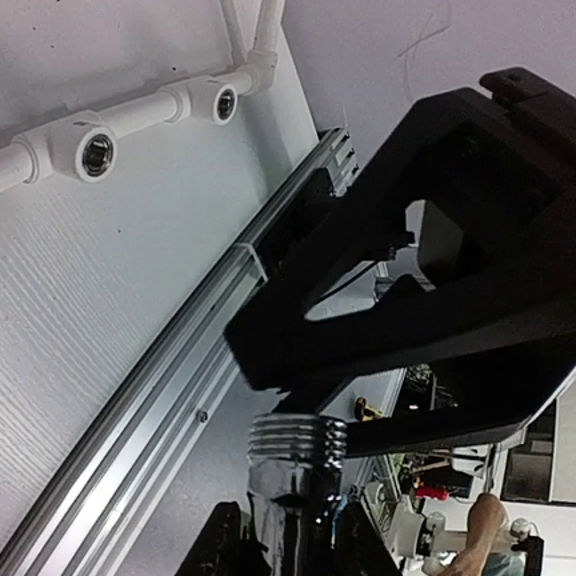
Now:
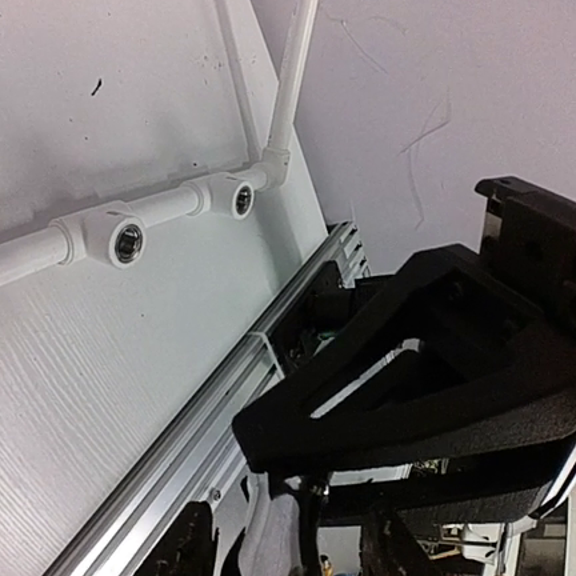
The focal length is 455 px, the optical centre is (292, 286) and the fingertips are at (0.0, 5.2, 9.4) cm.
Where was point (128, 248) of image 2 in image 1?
[98, 160]
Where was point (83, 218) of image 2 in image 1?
[48, 131]
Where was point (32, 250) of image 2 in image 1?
out of view
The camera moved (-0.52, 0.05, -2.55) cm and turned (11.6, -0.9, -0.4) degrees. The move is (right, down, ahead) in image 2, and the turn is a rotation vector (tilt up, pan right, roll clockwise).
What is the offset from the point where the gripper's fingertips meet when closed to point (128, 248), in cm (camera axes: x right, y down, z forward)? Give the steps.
In image 1: (98, 160)
Lens distortion: too large to triangulate
Depth by eye ~ 30.3 cm
Right of the camera ~ -11.5 cm
Down from the camera ~ -2.6 cm
From the fingertips = (right, down, depth) - fingertips = (-11.5, -2.6, 30.3) - (0.0, 5.2, 9.4) = (-11.5, -7.8, 20.9) cm
Between the fingers? no
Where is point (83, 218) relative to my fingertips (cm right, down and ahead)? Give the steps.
In image 1: (48, 131)
Lens distortion: too large to triangulate
Depth by eye ~ 29.5 cm
Right of the camera ~ -14.8 cm
Down from the camera ~ -4.8 cm
From the fingertips = (right, down, depth) - fingertips = (-14.8, -4.8, 29.5) - (0.0, 5.2, 9.4) = (-14.8, -10.0, 20.1) cm
Between the fingers? no
